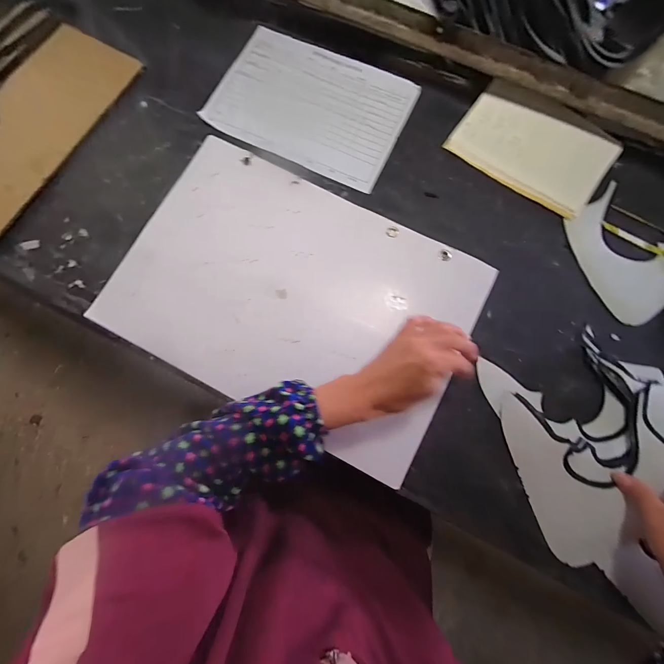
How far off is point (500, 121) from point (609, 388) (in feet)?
1.330

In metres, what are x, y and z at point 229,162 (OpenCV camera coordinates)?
(-0.153, -0.252, 0.478)

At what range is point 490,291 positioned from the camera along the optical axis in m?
0.434

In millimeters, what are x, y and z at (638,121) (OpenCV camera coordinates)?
(439, -301, 459)

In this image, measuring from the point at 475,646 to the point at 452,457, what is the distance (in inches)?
40.92

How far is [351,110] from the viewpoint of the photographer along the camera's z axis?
508 millimetres

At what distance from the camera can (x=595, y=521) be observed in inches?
14.30

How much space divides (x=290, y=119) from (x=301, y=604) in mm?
594

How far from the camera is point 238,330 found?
1.416ft

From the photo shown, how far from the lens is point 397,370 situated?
0.299 metres

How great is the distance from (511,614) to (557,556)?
84.3cm

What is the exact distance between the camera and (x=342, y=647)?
21.2 centimetres

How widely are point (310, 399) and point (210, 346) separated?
0.183 metres

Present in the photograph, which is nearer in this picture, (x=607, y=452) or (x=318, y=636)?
(x=318, y=636)

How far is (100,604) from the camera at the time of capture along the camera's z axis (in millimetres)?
183

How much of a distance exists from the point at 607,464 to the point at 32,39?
3.444 feet

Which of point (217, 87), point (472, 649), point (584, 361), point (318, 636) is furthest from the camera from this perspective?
point (472, 649)

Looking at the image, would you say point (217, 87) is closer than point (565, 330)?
No

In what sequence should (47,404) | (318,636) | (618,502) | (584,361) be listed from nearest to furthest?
(318,636) < (618,502) < (584,361) < (47,404)

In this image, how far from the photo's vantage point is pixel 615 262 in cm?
43.5

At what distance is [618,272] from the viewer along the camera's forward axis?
1.432 ft

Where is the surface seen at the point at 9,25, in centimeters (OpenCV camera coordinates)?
(-54.5, -51.8, 54.2)

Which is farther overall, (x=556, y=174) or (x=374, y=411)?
(x=556, y=174)
